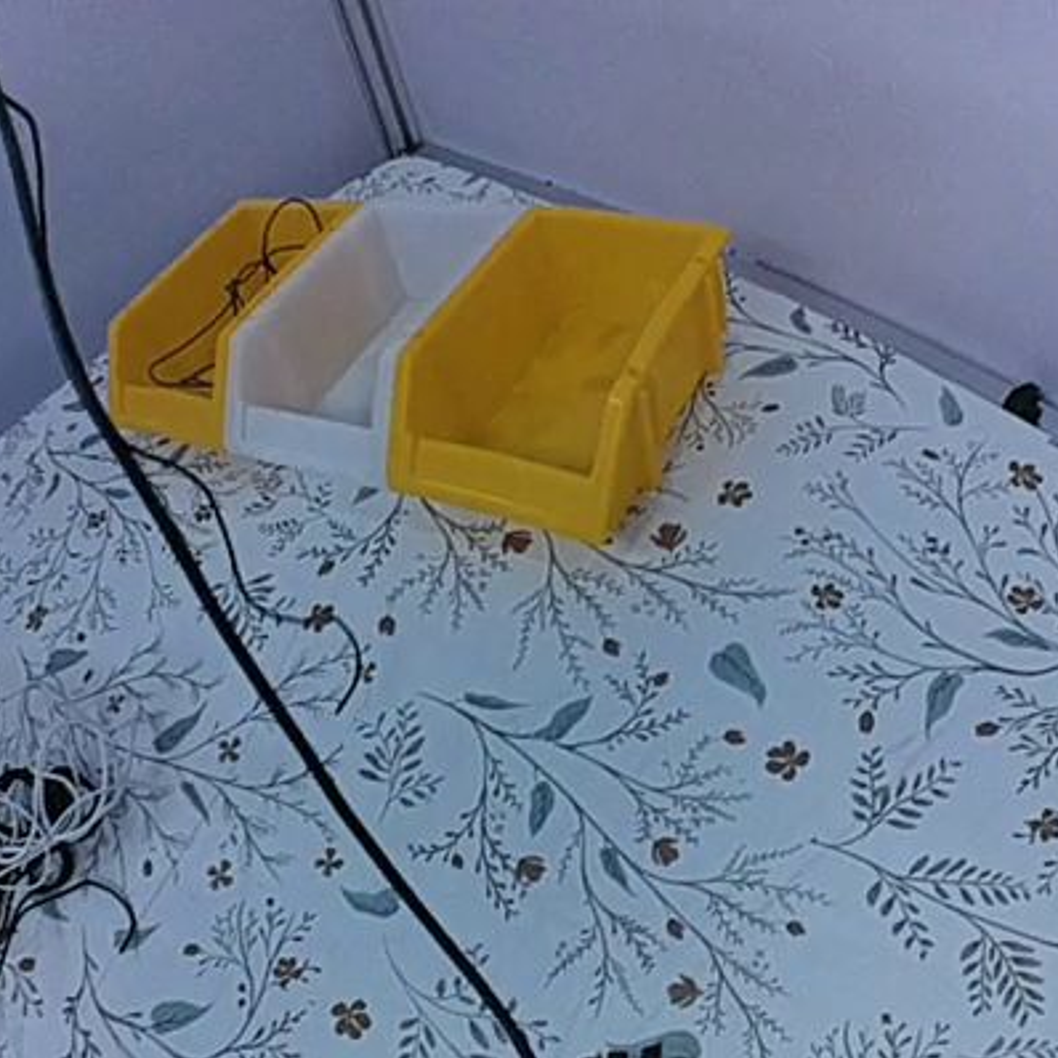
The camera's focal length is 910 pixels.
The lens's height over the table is 13.0 inches.
